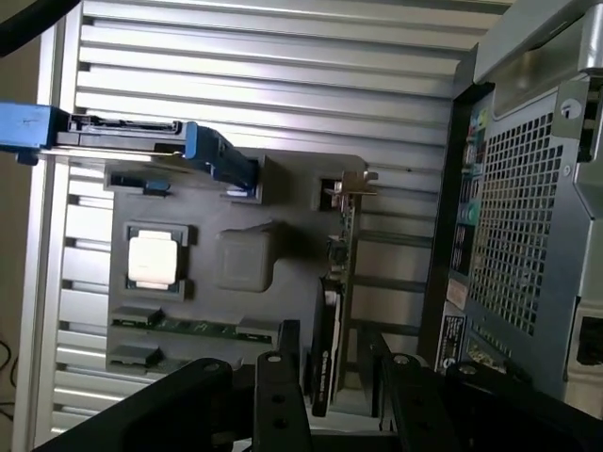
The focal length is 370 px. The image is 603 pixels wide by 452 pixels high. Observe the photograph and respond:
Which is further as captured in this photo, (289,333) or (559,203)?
(559,203)

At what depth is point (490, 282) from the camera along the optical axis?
22.9 cm

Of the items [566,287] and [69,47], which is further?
[69,47]

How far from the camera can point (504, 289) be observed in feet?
0.691

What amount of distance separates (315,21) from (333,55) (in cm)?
3.3

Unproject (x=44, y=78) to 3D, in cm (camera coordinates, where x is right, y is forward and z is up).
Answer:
(-23.0, 33.0, 13.7)

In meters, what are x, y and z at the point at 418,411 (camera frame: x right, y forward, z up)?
(0.026, 0.080, -0.040)

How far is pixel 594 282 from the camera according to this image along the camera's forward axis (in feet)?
0.482

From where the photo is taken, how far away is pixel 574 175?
0.160m

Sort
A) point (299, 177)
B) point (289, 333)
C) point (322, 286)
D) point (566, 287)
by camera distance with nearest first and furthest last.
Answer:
point (289, 333) → point (566, 287) → point (322, 286) → point (299, 177)

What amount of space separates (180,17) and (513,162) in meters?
0.295

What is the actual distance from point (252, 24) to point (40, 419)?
0.422 metres

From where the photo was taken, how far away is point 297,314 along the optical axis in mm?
323

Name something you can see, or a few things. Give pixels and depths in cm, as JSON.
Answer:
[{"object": "gpu", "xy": [332, 319], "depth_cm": 24.6}]

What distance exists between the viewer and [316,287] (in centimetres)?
32.1

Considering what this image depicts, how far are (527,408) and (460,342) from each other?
23.9 cm

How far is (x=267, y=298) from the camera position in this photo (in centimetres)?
32.4

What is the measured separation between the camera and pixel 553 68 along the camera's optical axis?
19.9 cm
